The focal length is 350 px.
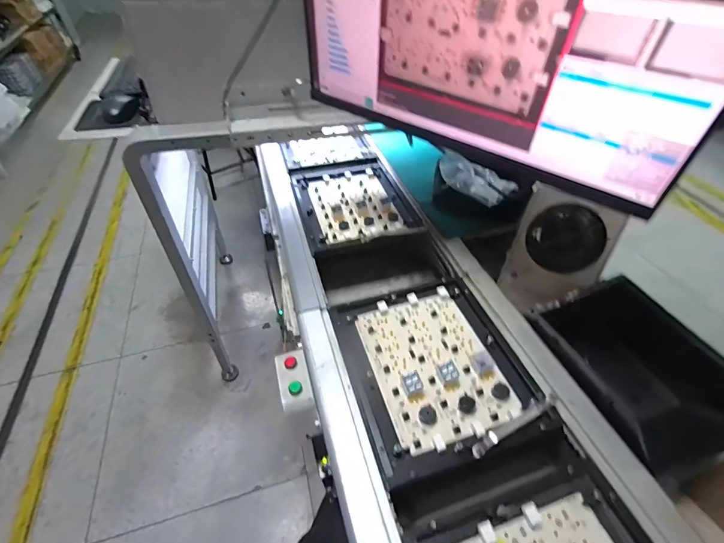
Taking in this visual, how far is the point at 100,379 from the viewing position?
1281mm

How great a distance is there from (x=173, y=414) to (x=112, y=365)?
343 mm

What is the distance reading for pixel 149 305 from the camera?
60.12 inches

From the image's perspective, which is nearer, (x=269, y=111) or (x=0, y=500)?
(x=269, y=111)

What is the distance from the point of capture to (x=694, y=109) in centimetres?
31.7

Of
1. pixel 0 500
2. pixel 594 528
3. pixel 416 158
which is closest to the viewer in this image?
pixel 594 528

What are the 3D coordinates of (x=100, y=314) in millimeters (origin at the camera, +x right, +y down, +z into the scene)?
(-1118, 183, 1514)

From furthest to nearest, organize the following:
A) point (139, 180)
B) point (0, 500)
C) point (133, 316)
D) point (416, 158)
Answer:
point (133, 316)
point (0, 500)
point (416, 158)
point (139, 180)

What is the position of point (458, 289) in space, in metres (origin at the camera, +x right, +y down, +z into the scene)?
(0.162, 0.031, 0.591)

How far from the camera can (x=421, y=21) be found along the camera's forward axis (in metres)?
0.437

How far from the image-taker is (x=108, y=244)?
1.799 meters

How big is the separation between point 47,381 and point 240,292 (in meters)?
0.734

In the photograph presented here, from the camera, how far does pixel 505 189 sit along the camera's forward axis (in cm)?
66.9

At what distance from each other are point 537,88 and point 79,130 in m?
0.833

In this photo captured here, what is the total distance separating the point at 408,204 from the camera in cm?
77.3

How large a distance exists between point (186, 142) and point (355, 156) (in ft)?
1.361

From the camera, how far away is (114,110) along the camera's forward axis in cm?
74.1

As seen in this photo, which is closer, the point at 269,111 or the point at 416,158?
the point at 269,111

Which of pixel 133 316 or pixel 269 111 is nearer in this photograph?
pixel 269 111

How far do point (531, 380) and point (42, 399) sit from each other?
5.118ft

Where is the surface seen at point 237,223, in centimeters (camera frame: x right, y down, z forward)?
(-66.1, -25.5, 187.6)

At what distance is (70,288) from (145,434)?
86.9 cm

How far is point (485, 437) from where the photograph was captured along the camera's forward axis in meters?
0.413
